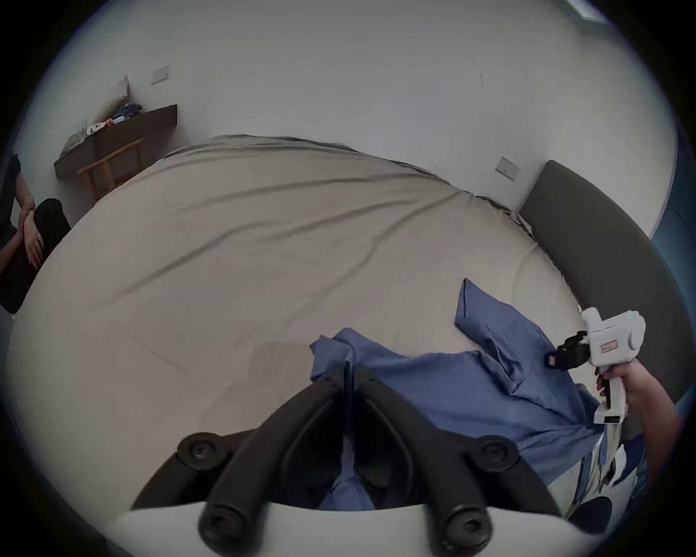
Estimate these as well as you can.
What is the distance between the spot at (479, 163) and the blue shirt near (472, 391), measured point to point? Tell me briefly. Roughly 121.4 centimetres in a straight line.
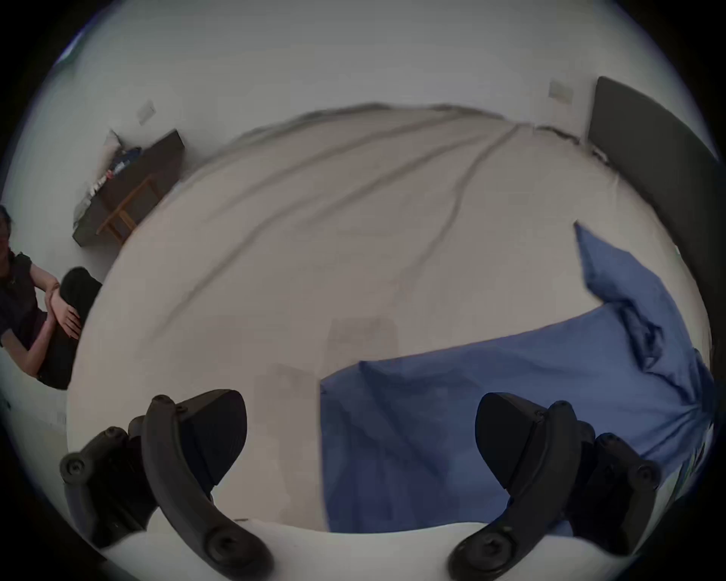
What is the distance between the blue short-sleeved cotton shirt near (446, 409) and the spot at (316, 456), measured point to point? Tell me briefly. Roughly 9.1 centimetres in a straight line.
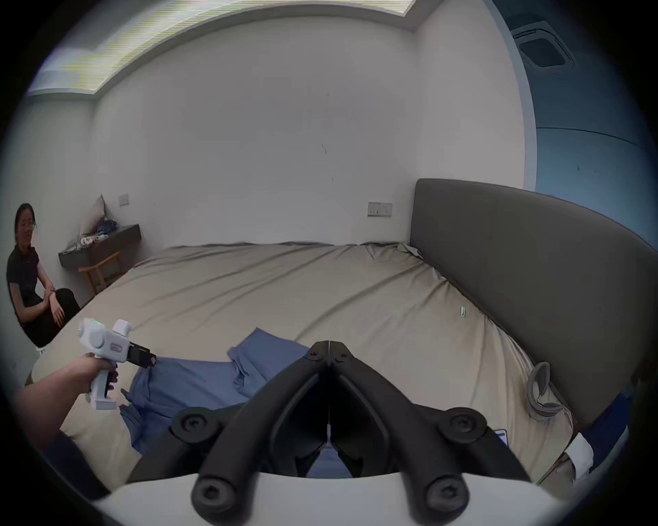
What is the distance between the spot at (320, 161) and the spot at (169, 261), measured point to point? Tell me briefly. Roughly 119.8 centimetres in a straight line.
